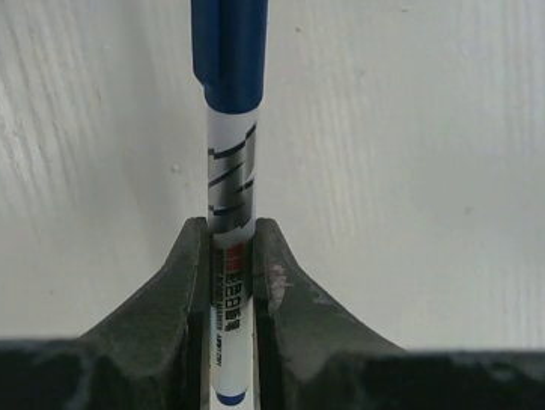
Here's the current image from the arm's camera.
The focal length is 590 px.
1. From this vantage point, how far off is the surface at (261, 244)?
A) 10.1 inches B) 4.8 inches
B
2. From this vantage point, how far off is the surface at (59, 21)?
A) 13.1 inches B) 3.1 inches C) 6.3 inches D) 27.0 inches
C
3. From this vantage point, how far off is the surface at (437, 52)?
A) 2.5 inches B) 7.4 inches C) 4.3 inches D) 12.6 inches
B
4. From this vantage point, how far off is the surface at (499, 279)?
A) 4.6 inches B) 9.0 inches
B
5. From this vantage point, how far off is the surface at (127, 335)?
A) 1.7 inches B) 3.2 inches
B
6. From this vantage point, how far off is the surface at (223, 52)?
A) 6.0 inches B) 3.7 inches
B
